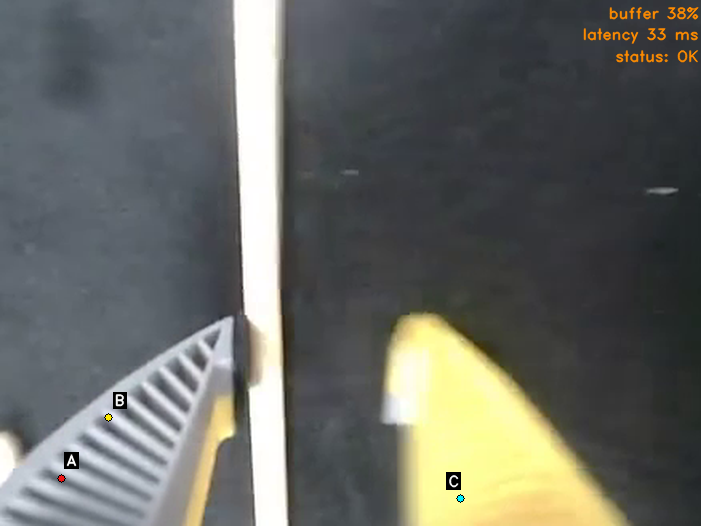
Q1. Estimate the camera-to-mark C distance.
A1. It's roughly 0.093 meters from the lens.

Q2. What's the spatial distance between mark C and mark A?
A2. roughly 0.049 meters

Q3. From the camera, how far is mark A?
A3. Roughly 0.089 meters from the viewpoint.

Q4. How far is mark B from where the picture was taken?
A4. 0.099 meters or so.

